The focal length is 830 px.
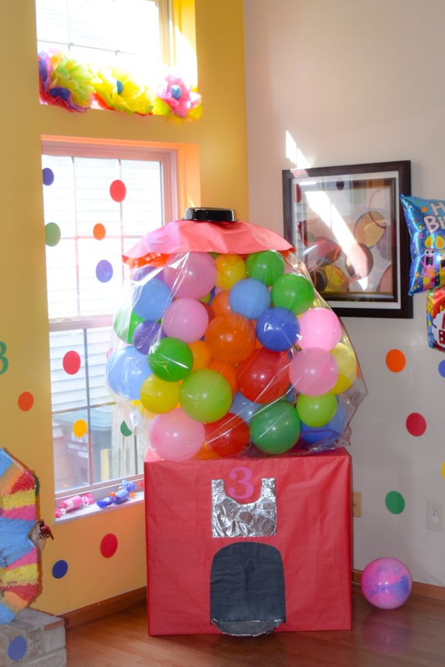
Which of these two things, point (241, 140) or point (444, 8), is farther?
point (241, 140)

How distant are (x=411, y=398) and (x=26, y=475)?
168 centimetres

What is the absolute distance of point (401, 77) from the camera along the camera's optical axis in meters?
3.18

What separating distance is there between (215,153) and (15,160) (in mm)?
957

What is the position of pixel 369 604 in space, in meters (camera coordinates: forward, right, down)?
(3.26, 0.58, 1.07)

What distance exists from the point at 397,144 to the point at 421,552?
162 cm

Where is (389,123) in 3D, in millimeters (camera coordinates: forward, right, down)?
(3228, 654, -823)

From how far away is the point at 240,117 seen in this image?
11.9ft

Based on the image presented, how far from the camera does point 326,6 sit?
3.35 metres

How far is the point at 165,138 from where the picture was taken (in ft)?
10.9

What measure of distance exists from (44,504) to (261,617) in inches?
34.8

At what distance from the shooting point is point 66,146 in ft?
10.3

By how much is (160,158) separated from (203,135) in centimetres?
20

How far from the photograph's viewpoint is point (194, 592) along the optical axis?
2.96 metres

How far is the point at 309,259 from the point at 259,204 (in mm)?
366

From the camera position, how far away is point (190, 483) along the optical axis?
2.92 metres

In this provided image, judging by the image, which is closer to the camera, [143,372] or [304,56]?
[143,372]

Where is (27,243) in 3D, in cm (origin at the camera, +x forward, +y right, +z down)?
(293, -69, -32)

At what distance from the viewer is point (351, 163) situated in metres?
3.35

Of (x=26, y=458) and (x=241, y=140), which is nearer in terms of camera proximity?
(x=26, y=458)

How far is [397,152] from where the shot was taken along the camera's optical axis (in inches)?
127
